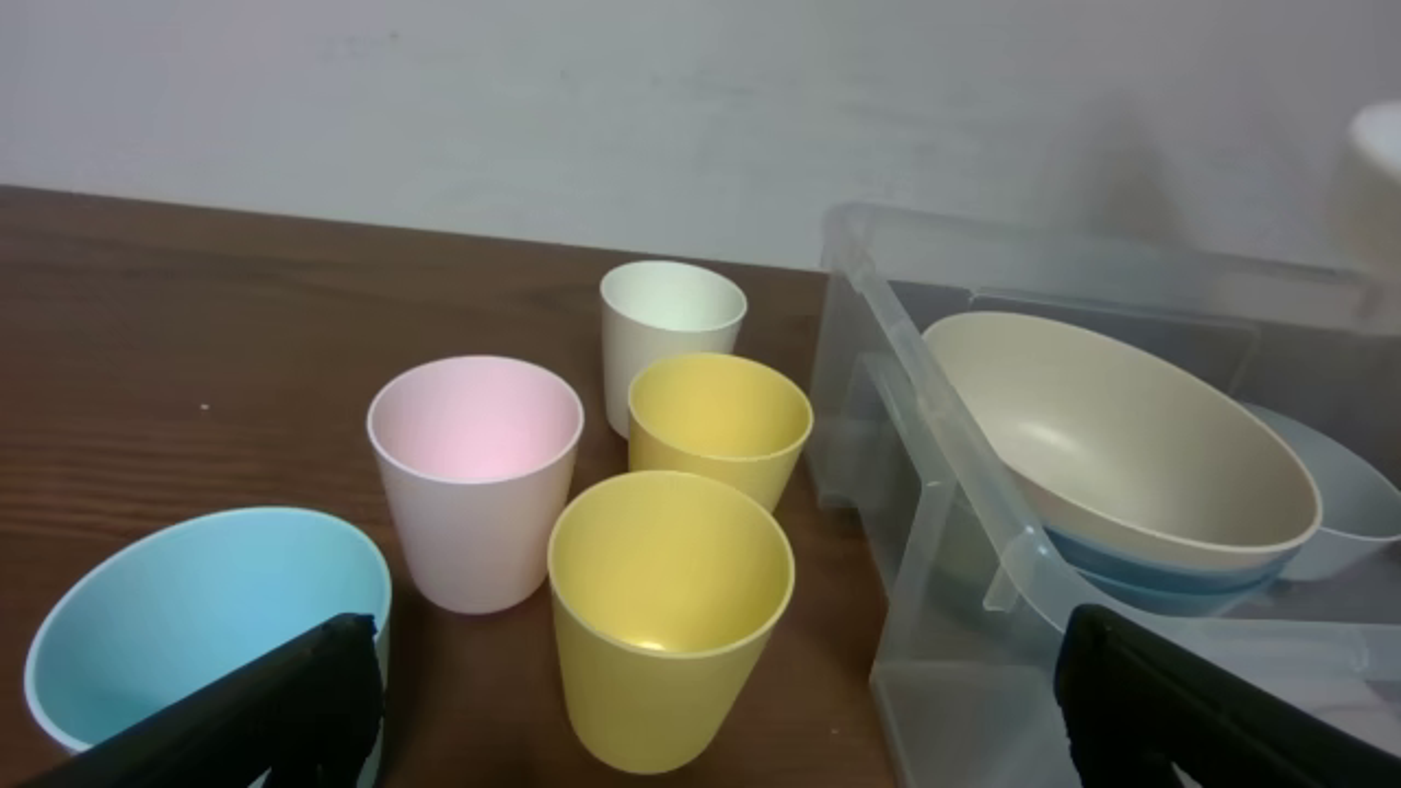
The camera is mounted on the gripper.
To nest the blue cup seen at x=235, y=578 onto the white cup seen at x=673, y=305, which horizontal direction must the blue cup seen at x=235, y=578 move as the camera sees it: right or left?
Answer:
Right.
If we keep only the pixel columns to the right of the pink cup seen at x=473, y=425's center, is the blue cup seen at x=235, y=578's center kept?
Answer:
No.
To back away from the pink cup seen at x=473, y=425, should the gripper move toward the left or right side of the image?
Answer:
Right.
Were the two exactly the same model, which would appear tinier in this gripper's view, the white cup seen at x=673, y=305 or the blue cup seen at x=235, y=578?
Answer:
The white cup.
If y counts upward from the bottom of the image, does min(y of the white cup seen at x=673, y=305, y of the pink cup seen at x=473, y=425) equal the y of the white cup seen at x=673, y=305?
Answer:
No.
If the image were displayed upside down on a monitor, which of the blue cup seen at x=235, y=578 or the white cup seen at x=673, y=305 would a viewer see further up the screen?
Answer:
The blue cup.
